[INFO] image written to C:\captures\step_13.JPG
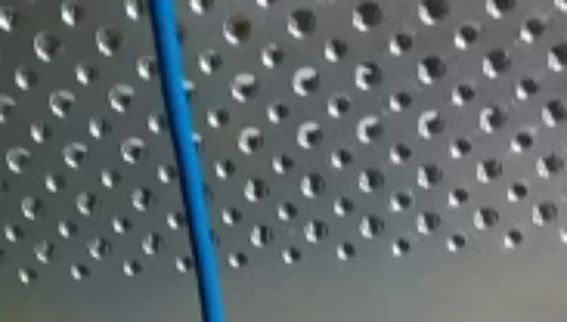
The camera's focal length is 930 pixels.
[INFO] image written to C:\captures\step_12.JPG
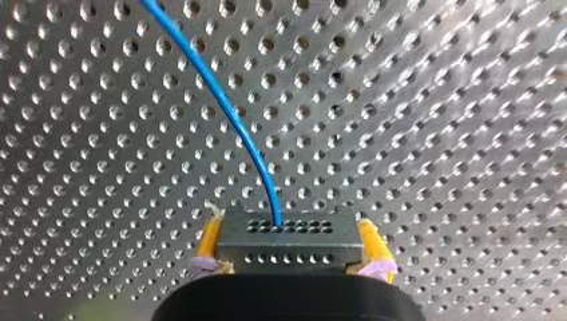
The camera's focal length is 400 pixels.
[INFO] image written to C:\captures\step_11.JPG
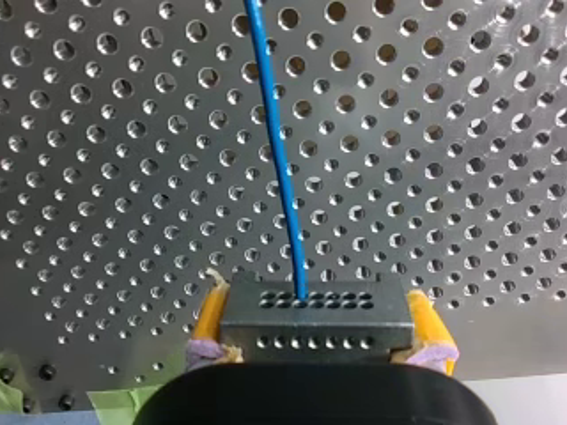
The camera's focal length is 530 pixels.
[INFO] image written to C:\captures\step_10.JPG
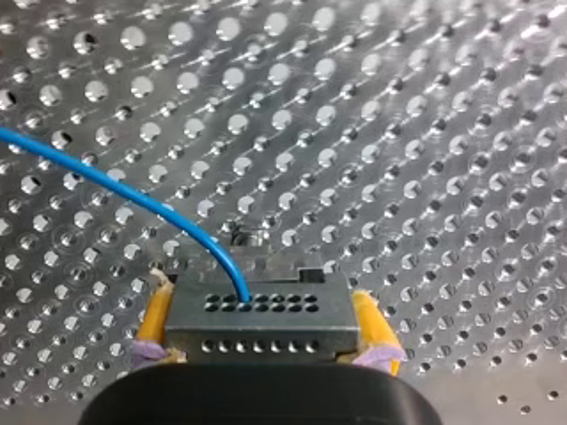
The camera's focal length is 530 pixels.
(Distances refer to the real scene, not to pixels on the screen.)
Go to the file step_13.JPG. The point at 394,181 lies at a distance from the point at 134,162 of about 9.0 cm.
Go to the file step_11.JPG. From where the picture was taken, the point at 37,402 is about 37.2 cm away.
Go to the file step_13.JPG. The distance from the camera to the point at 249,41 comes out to 29.7 cm.
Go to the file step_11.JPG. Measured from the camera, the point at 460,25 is 22.6 cm away.
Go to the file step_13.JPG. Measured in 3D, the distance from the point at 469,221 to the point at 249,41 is 10.5 cm.
